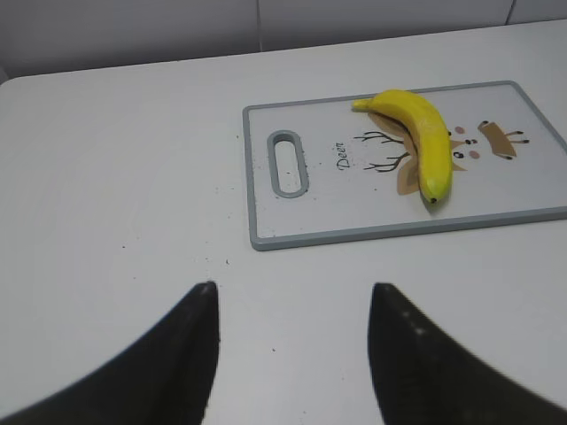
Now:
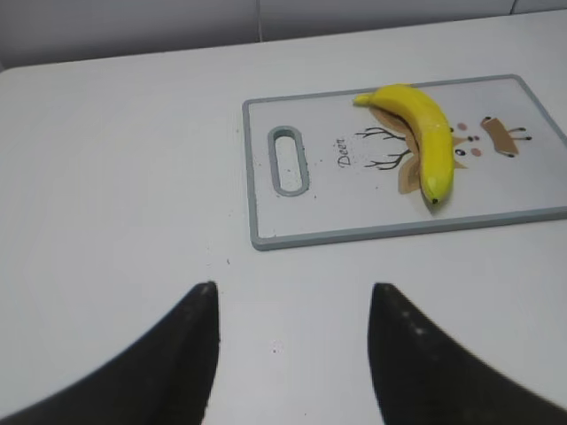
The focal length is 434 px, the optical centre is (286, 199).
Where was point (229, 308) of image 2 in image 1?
[228, 308]
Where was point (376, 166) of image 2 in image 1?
[375, 168]
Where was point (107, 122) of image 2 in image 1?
[109, 128]
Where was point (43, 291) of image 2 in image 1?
[41, 292]
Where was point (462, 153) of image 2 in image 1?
[461, 156]
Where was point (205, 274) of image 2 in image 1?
[205, 273]
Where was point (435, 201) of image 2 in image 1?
[434, 201]
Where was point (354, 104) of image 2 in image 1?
[353, 109]
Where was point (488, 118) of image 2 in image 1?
[486, 122]
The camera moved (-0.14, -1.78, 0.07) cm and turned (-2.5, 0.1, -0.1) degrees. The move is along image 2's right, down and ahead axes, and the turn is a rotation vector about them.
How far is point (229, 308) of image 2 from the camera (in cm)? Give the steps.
Same point in image 1: (228, 308)
Lens distortion: small
With the camera's turn undone = (228, 308) rotated by (2.5, -0.1, 0.1) degrees = (228, 288)
Disparity in y = 288 - 308 = -20 px
Pixels from centre = 288 - 199 = 89 px
Depth = (focal length · move down - pixels from centre · move ahead) / disparity = (434 · (-1.78) - 89 · 0.07) / (-20) = (-772.52 - 6.23) / (-20) = -778.75 / (-20) = 38.9 cm
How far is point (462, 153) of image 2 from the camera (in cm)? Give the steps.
Same point in image 1: (461, 156)
Lens distortion: small
With the camera's turn undone = (461, 156) rotated by (2.5, -0.1, 0.1) degrees = (461, 137)
Disparity in y = 137 - 153 = -16 px
Pixels from centre = 137 - 199 = -62 px
Depth = (focal length · move down - pixels from centre · move ahead) / disparity = (434 · (-1.78) - (-62) · 0.07) / (-16) = (-772.52 - (-4.34)) / (-16) = -768.18 / (-16) = 48.0 cm
